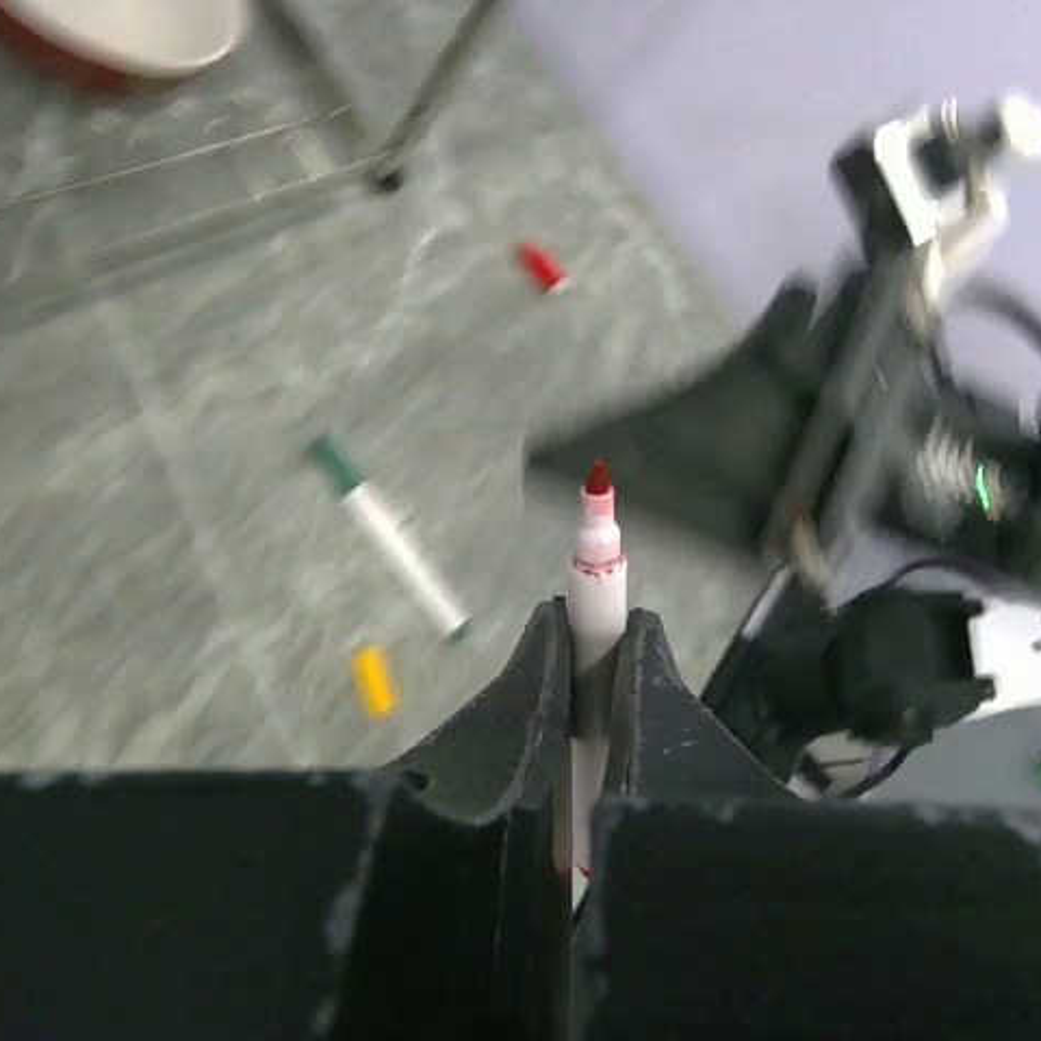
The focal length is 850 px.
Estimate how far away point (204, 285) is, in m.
0.412
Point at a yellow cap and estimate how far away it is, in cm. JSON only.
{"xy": [371, 679], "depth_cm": 39.7}
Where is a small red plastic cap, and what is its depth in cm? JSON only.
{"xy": [541, 267], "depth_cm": 55.8}
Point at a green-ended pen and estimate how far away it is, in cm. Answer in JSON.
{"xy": [395, 543], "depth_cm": 42.8}
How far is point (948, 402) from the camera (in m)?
0.264
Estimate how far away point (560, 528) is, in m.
0.510
